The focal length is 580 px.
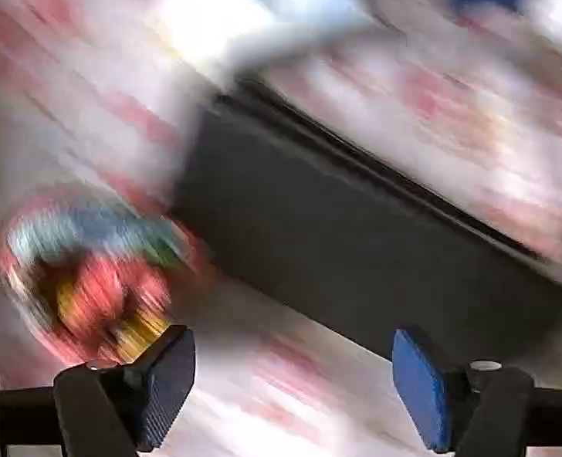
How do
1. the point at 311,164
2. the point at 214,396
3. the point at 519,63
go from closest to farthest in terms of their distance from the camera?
1. the point at 311,164
2. the point at 214,396
3. the point at 519,63

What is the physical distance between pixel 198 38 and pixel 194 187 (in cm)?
7.9

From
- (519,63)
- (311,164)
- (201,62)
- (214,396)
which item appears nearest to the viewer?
(311,164)

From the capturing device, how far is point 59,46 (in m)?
0.225

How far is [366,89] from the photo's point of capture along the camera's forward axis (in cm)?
25.7

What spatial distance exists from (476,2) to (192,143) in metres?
0.127

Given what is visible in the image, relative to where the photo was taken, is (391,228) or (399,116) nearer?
(391,228)

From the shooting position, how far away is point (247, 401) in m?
0.212

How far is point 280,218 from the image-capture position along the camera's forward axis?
19.6cm

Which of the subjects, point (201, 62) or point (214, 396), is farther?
point (201, 62)

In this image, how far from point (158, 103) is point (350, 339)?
12.4cm

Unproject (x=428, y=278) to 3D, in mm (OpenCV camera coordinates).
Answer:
(52, 18, 200)

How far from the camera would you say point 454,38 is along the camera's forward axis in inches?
10.99

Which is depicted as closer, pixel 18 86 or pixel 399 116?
pixel 18 86

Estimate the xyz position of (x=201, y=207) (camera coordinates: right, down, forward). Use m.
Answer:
(-0.027, -0.007, 0.196)

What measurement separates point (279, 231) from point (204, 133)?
42 millimetres

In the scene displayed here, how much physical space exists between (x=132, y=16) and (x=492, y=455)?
0.747 ft

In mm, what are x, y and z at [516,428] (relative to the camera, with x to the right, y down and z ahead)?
(35, 31, 78)

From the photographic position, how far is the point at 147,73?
0.773 feet

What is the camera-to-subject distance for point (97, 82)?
229 millimetres

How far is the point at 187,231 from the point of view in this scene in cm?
19.8

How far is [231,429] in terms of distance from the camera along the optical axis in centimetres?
20.7

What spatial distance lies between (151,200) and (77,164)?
0.111ft
